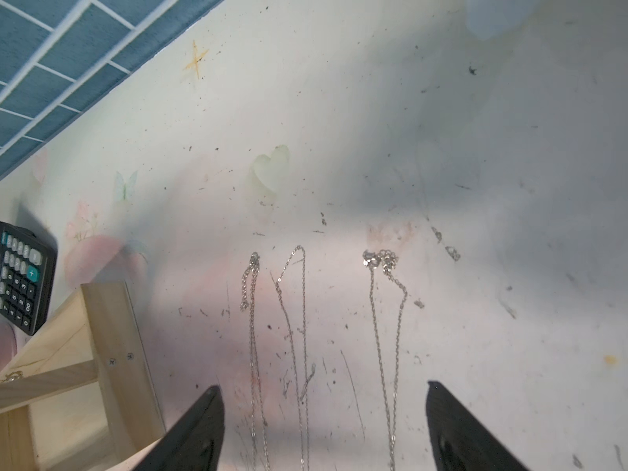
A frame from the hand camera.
> In this photo, does pixel (198, 295) lie less than 20 inches from the point the shot was taken from? Yes or no?
Yes
> the depth at pixel (541, 89)?
5.2 inches
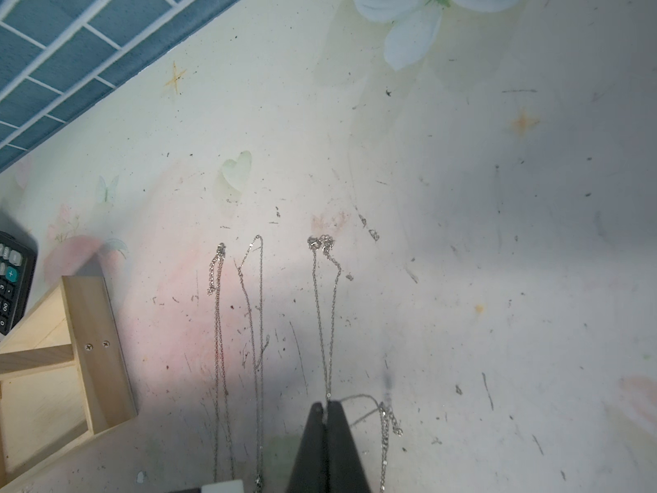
> In this photo, does pixel (608, 94) lie less than 10 inches from the point the shot was taken from? Yes or no?
Yes
> the depth at pixel (157, 231)?
11.1 inches
